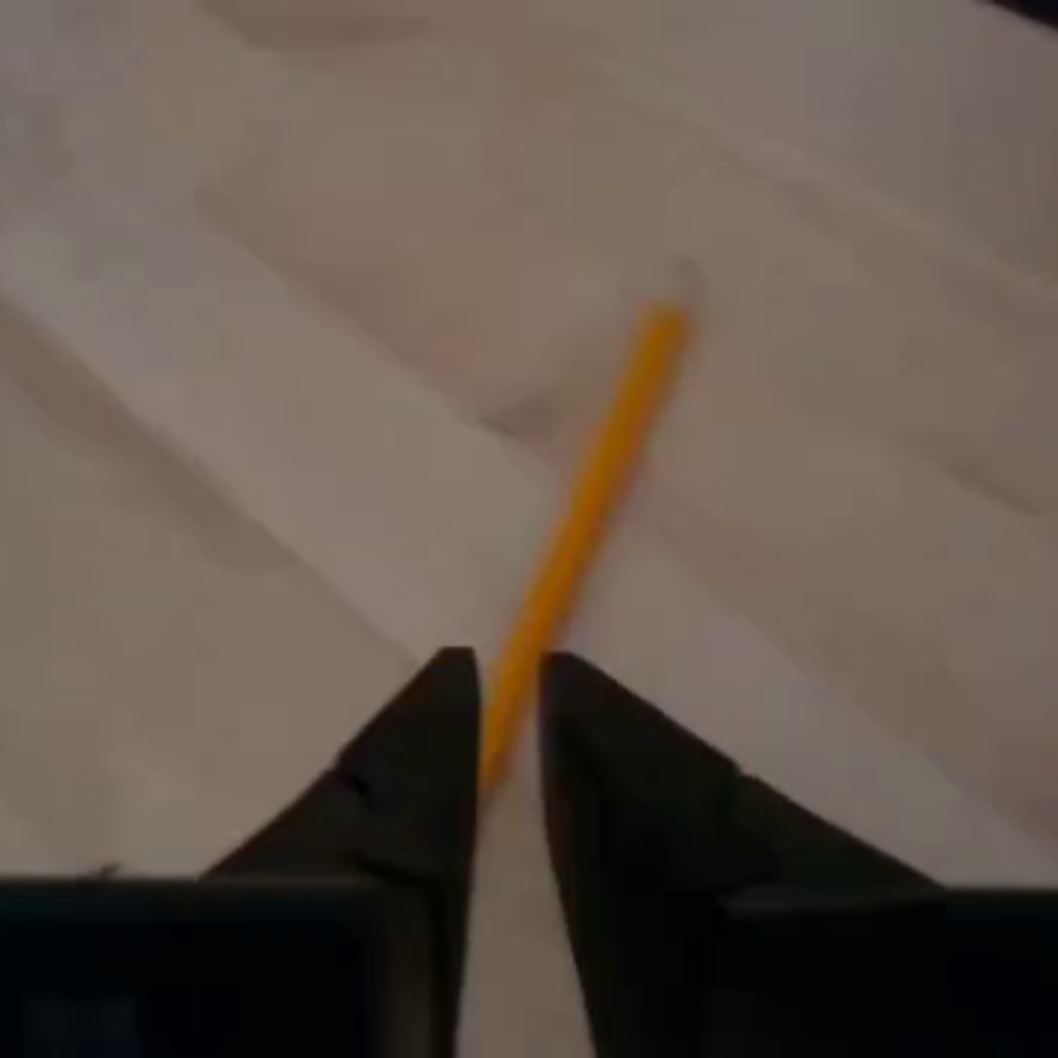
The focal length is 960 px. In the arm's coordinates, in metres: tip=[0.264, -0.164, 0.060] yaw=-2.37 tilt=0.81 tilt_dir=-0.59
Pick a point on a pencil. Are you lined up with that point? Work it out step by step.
Pencil: pixel (592, 530)
Spot straight below the gripper: (577, 804)
Error right in the picture: about 0.006 m
Error up in the picture: about 0.052 m
Picture right, in the arm's axes = (cos(yaw), sin(yaw)) = (cos(-2.37), sin(-2.37)) = (-0.717, -0.697)
Picture up, in the arm's axes = (-sin(yaw), cos(yaw)) = (0.697, -0.717)
Move = error right * picture right + error up * picture up = 0.006 * (-0.717, -0.697) + 0.052 * (0.697, -0.717) = (0.032, -0.041) m
Target = tip + move = (0.264, -0.164) + (0.032, -0.041) = (0.296, -0.205) m
Distance to move = sqrt(0.032^2 + (-0.041)^2) = 0.052 m
Lined up (within 0.02 m)? 0.052 >= 0.02, so no
